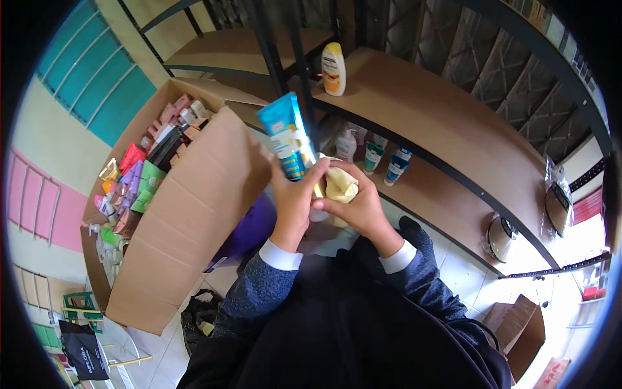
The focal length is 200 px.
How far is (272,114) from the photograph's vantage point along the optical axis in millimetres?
267

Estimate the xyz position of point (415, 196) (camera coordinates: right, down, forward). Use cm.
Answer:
(45.9, -2.0, 80.3)

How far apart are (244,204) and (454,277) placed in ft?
3.070

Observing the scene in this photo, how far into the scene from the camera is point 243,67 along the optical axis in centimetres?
81.2

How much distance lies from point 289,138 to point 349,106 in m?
0.348

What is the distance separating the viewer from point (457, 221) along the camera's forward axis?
73.4 centimetres

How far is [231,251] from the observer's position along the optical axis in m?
0.466

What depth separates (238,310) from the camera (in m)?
0.277

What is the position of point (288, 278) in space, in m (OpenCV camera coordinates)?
(-0.040, 0.128, 0.313)

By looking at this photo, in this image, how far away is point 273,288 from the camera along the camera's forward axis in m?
0.292

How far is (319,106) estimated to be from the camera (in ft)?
2.165

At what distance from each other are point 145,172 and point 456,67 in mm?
1191

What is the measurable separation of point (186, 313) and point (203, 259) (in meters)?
0.746

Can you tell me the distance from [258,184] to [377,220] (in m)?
0.218

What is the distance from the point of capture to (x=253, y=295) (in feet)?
0.920

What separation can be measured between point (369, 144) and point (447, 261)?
0.640 metres

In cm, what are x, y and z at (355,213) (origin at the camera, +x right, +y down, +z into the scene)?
(6.3, 1.8, 28.6)

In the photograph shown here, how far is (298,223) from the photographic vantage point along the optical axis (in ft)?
0.935
